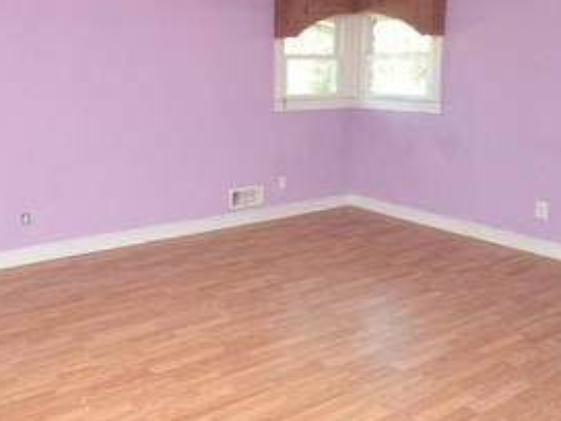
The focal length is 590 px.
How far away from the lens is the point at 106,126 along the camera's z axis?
14.1 ft

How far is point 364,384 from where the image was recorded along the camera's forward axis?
9.20 ft

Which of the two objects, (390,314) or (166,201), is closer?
(390,314)

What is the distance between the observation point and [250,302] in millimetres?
3650

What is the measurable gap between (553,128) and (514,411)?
2490mm

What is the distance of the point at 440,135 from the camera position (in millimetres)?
5172

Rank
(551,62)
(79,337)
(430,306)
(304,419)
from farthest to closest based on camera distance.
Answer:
(551,62) > (430,306) > (79,337) > (304,419)

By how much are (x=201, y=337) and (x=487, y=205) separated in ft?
9.18

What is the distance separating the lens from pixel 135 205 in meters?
4.58

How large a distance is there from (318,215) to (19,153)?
2.77 metres

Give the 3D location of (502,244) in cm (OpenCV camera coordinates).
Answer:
(169, 23, 487)

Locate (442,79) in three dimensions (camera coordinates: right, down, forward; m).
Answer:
(1.35, -1.13, 5.07)

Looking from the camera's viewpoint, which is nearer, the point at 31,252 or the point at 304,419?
the point at 304,419

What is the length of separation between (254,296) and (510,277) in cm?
173

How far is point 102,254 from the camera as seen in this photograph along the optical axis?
437cm

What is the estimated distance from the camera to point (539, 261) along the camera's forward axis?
4.54 meters

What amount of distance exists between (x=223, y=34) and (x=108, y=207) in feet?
5.61

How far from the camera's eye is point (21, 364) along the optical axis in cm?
283

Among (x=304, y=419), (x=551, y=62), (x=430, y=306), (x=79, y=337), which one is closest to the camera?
(x=304, y=419)

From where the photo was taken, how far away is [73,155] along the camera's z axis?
417cm

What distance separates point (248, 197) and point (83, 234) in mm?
1530

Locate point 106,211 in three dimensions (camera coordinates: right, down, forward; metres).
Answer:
(-1.34, 0.00, 4.44)
